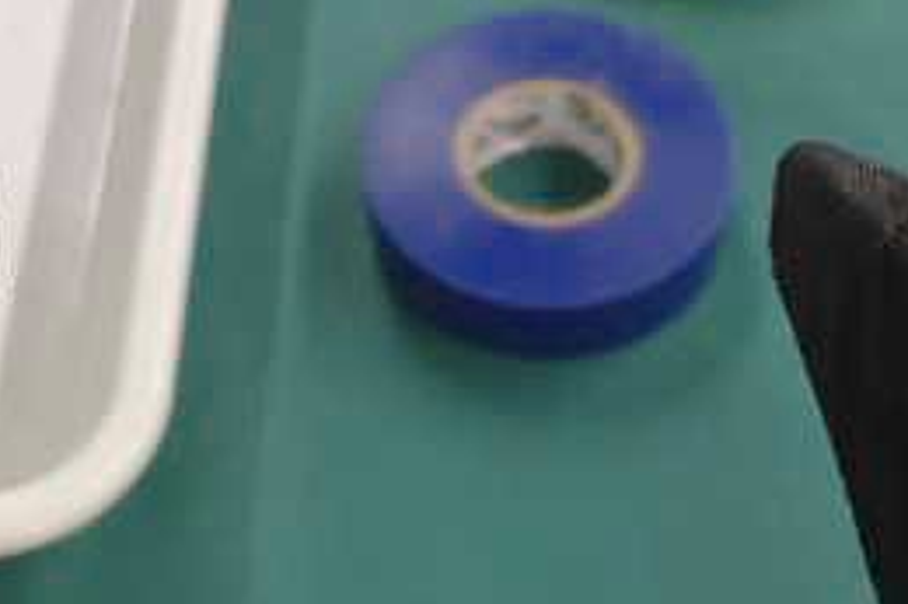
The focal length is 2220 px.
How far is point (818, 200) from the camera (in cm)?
15.3
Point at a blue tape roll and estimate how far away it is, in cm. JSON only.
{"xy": [525, 277], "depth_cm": 42.7}
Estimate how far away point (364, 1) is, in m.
0.50
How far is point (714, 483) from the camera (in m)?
0.42
